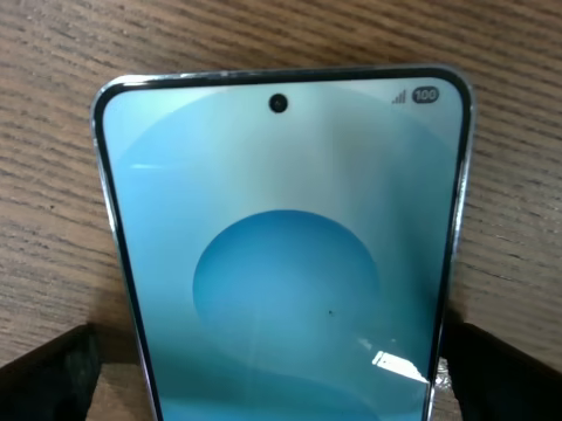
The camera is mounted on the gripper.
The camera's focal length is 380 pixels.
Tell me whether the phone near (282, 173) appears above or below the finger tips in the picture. above
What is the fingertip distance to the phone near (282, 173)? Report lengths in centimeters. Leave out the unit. 4.6
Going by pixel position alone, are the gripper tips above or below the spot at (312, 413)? above
